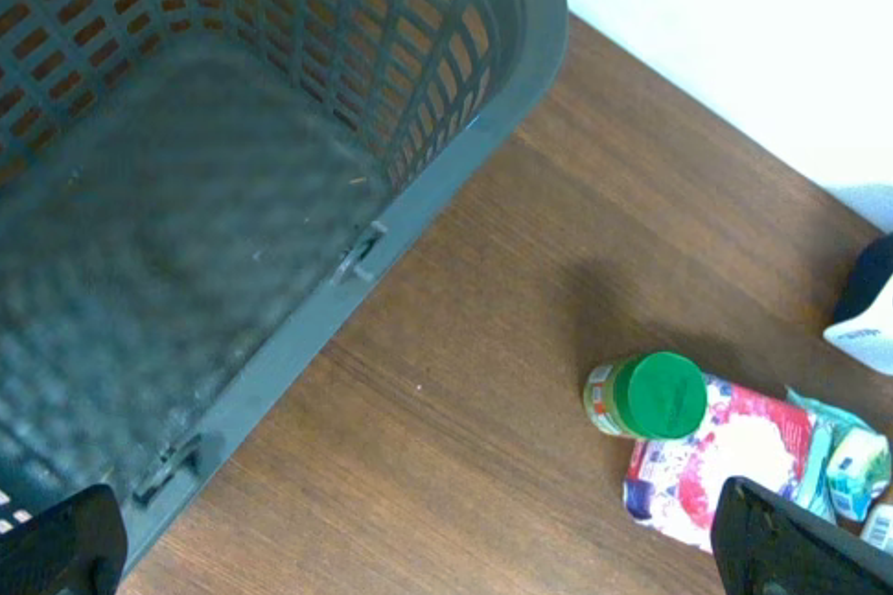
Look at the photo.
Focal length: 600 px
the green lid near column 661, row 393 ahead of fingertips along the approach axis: 0.304m.
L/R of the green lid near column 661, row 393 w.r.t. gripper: Right.
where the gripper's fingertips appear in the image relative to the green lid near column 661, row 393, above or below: Below.
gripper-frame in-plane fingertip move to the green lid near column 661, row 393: 0.179m to the right / 0.185m down.
